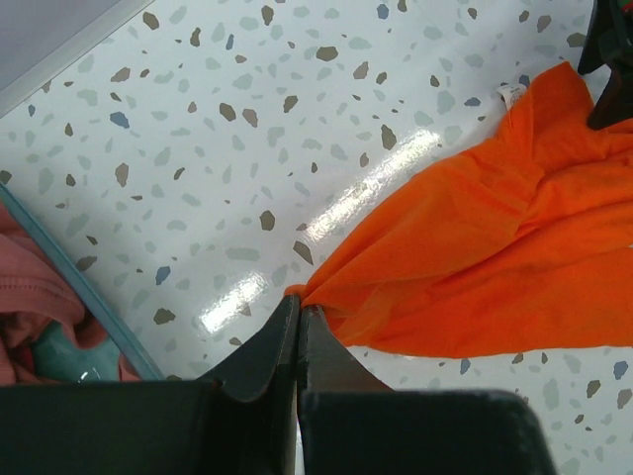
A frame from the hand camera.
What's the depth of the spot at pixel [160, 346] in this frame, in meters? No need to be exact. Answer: 0.35 m
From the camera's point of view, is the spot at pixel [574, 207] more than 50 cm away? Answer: no
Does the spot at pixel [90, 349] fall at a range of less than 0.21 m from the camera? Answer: no
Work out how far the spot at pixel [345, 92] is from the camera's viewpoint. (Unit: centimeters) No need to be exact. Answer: 37 cm
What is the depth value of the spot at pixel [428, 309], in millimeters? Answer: 332 mm
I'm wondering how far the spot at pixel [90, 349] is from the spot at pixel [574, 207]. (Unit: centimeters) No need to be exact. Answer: 44 cm
